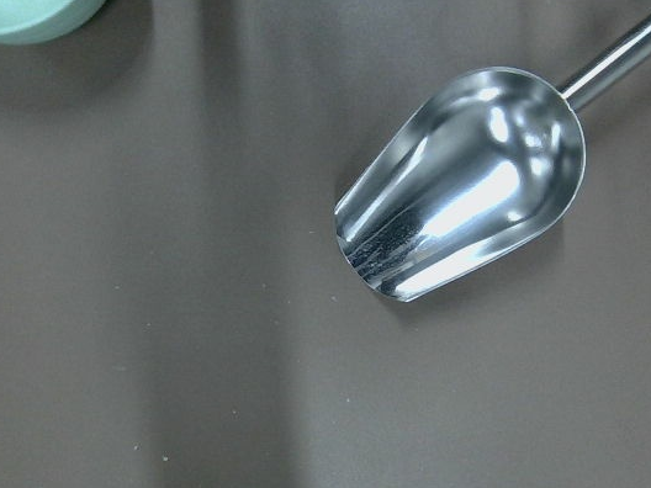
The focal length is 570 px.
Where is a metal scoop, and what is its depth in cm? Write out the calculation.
Location: (480, 171)
Edge pixels: (485, 69), (579, 183)
Size in the image = sqrt((579 - 485)^2 + (183 - 69)^2) = 148 px
True size: about 8.0 cm
Distance = focal length * true size / size in the image = 570 * 8.0 / 148 = 30.8 cm
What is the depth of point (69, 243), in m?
0.351
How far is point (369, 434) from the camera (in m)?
0.347
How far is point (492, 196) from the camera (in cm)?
32.3
